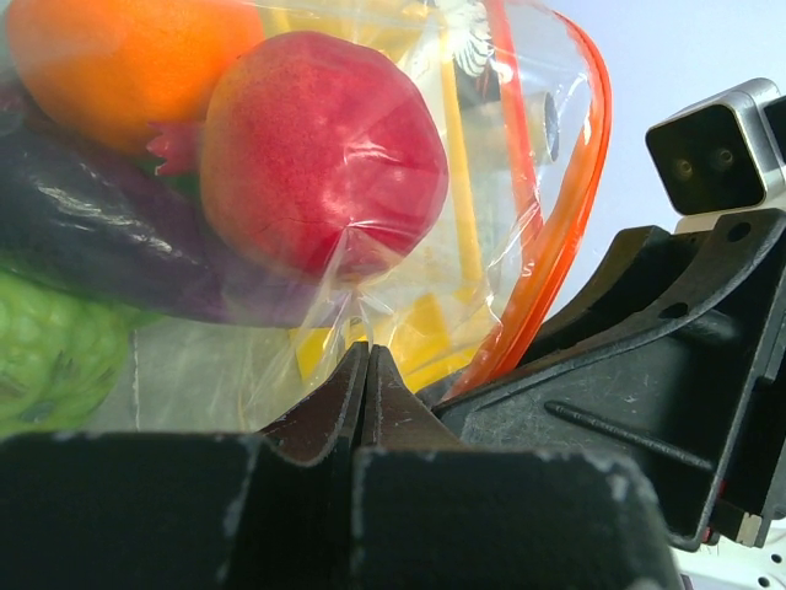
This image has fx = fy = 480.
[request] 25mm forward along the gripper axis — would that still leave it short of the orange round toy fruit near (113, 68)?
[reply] yes
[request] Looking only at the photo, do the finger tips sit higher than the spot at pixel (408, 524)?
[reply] Yes.
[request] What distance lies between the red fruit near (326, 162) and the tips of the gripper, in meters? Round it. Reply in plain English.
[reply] Measured at the fingertips, my distance to the red fruit near (326, 162) is 0.06m.
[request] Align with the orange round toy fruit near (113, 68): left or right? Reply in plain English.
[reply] Relative to the gripper, the orange round toy fruit near (113, 68) is on the left.
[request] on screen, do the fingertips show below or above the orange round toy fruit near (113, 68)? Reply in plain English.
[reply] In the picture, the fingertips are below the orange round toy fruit near (113, 68).
